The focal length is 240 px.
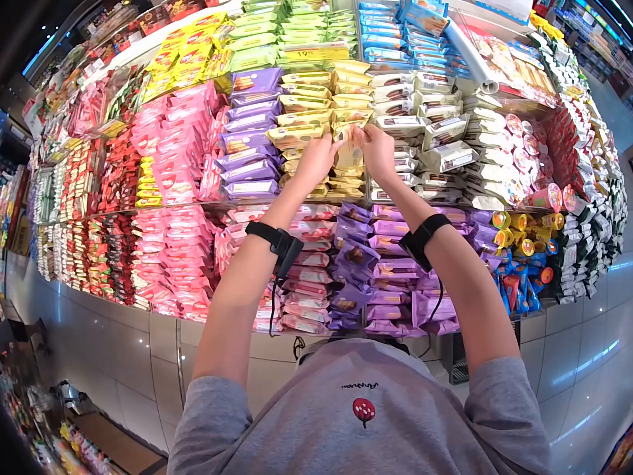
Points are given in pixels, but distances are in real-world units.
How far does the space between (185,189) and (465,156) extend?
1.964ft

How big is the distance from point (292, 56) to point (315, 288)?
1.770 ft

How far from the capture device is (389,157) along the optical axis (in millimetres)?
373

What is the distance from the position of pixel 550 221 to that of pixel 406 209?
50.0 centimetres

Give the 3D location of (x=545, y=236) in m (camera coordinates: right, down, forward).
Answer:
(0.630, -0.005, 0.447)

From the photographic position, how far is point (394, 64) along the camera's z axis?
1.358 ft

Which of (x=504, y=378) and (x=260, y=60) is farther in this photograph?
(x=260, y=60)

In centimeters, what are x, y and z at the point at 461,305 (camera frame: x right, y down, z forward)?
(17.6, 8.3, 25.2)

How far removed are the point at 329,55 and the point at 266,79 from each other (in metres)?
0.153

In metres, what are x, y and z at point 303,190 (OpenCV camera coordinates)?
(-0.021, -0.072, 0.370)

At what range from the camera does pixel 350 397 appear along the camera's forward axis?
0.202 m

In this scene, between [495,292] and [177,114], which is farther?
[177,114]

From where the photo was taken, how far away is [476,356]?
0.627ft

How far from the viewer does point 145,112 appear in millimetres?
467

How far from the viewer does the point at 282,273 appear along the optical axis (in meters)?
0.387

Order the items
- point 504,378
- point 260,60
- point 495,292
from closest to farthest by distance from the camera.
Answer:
1. point 504,378
2. point 495,292
3. point 260,60

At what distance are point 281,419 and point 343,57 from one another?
61.8cm

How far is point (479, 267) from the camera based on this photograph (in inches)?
9.39

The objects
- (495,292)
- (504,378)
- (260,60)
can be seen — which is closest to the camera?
(504,378)

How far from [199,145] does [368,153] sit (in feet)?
1.231

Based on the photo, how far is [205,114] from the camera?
18.84 inches

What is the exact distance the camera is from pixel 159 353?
5.154 ft
